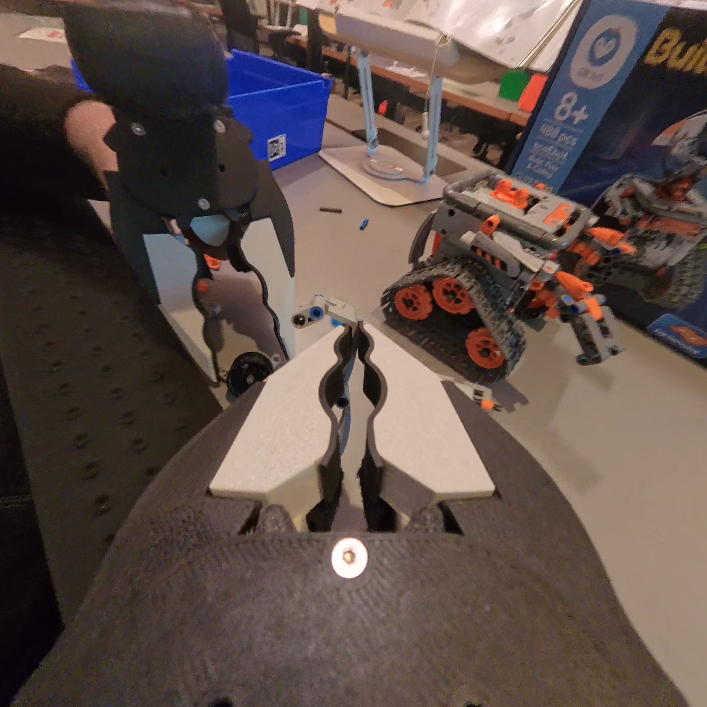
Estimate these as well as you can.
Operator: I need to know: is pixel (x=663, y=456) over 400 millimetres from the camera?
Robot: nope
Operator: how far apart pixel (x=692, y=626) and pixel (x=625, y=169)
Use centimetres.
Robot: 35.1 centimetres
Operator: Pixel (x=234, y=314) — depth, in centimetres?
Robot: 27.5 centimetres
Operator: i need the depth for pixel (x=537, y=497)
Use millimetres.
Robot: 63 millimetres
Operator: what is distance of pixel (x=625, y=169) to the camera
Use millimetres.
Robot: 279 millimetres
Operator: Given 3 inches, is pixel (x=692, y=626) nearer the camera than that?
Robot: nope
